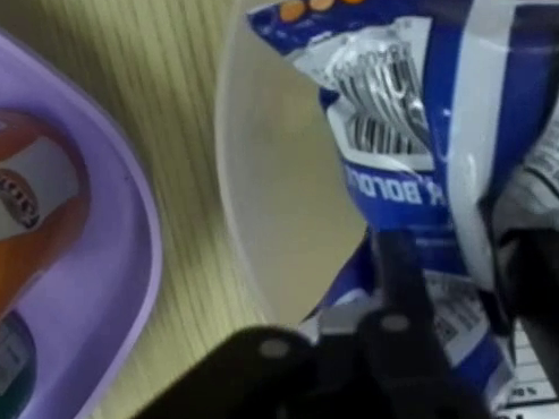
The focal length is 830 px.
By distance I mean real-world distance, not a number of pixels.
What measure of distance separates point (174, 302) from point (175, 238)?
0.025 metres

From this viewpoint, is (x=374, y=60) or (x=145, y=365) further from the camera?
(x=145, y=365)

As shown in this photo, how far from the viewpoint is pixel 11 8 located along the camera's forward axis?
0.277 metres

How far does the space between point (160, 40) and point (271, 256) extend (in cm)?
9.5

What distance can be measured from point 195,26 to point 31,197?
3.06 inches

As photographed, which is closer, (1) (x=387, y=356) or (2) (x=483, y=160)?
(1) (x=387, y=356)

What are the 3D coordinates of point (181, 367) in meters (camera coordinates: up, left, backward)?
(-0.059, 0.036, -0.313)

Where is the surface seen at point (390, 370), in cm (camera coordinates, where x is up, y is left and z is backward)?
(-2.1, -1.5, -10.9)

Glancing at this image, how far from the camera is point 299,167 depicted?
0.759ft

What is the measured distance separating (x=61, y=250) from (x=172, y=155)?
4.9 centimetres

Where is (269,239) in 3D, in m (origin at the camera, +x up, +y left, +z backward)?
(-0.008, 0.003, -0.219)

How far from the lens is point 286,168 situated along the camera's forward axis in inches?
8.83

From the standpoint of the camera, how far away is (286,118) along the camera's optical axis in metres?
0.218

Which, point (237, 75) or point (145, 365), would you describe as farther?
point (145, 365)

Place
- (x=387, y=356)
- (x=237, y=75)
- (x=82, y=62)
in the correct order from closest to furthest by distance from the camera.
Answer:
(x=387, y=356) → (x=237, y=75) → (x=82, y=62)

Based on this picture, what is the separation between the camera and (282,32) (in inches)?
6.09

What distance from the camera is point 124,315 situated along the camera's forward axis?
28.8cm

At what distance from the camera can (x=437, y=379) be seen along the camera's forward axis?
0.343 feet

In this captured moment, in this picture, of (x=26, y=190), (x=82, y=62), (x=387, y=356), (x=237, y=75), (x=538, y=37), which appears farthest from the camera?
(x=82, y=62)

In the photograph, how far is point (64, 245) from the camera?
0.268 meters

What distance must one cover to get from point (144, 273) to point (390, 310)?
0.163 m

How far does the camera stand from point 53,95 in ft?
0.923

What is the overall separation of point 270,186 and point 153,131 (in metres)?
0.081
